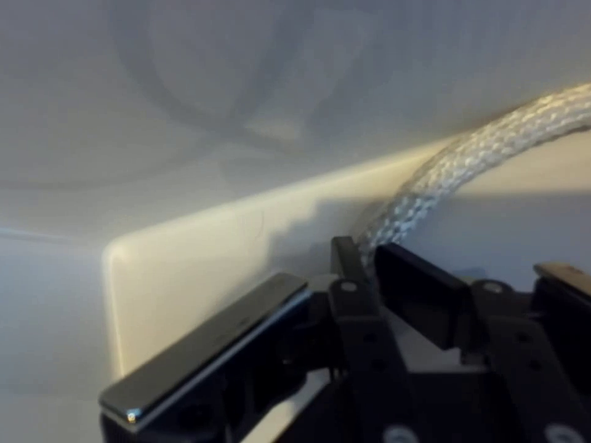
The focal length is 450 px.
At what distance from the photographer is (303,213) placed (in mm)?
182

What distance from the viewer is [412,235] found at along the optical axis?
17.0 cm

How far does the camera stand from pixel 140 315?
0.20 meters

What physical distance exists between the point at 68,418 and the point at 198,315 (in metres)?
0.07

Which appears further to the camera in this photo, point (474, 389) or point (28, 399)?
point (28, 399)

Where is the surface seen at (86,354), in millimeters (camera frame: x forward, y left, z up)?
(195, 90, -57)

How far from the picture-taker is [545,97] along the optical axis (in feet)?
0.53

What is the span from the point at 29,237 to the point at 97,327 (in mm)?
47

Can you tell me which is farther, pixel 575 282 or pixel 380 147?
pixel 380 147

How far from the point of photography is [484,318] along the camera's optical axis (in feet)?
0.34

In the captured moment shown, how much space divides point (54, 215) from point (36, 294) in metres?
0.03

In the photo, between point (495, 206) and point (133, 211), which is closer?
point (495, 206)

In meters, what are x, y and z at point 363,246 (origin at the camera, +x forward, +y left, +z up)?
(0.165, -0.025, -0.009)

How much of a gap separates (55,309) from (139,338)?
1.44 inches

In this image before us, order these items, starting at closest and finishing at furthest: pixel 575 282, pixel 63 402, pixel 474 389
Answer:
pixel 474 389 → pixel 575 282 → pixel 63 402

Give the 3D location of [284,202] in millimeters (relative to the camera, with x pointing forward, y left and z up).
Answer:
(184, 4, 8)

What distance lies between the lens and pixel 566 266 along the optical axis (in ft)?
0.43

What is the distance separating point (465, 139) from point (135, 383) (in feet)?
0.44

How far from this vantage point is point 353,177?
0.18 meters

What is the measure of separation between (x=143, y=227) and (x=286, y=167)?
0.229ft

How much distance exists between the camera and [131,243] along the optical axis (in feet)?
0.65

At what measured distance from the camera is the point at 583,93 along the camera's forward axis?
15.3 centimetres

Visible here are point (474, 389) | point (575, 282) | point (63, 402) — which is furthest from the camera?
point (63, 402)
